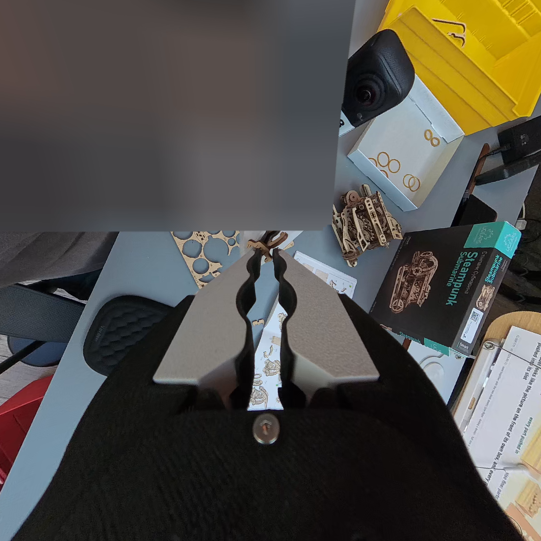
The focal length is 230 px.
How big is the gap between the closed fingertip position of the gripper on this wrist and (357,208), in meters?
0.292

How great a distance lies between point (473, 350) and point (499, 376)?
24.7 centimetres

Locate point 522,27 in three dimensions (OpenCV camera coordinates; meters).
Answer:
(0.484, -0.466, 0.436)

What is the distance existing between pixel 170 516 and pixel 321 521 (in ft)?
0.085

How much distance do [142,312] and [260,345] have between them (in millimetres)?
198

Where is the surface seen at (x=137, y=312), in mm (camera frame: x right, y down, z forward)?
(-199, 64, 340)

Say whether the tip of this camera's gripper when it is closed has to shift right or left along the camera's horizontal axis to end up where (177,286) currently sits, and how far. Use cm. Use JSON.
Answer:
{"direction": "left", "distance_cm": 15.0}

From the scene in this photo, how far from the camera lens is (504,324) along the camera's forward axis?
0.367 meters

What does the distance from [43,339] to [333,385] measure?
585 mm

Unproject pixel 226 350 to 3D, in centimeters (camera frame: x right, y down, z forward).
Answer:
(-1.4, 2.5, 7.2)

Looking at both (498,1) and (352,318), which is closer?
(352,318)

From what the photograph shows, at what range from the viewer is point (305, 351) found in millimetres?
72

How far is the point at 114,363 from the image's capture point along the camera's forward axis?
1.109 feet

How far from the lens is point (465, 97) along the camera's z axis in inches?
16.20

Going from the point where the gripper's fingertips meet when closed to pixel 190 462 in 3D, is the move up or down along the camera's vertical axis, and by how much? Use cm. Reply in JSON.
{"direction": "down", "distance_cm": 5.1}

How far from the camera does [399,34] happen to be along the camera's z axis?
36.5 cm

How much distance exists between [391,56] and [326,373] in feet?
0.660

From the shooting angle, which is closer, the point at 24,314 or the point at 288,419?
the point at 288,419

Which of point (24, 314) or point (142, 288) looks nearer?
point (142, 288)

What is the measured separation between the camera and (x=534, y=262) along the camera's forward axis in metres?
1.644

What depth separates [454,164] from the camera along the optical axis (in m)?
0.488

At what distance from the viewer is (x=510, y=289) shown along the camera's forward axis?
1.561 metres

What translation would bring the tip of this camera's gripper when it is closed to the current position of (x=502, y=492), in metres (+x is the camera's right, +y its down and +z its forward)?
(0.317, 0.315, 0.155)

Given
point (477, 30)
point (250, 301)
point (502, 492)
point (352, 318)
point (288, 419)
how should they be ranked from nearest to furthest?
point (288, 419)
point (352, 318)
point (250, 301)
point (502, 492)
point (477, 30)

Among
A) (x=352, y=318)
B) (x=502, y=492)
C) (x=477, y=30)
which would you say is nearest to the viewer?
(x=352, y=318)

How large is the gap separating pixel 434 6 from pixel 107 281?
781 mm

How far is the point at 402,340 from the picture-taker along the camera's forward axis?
19.35 inches
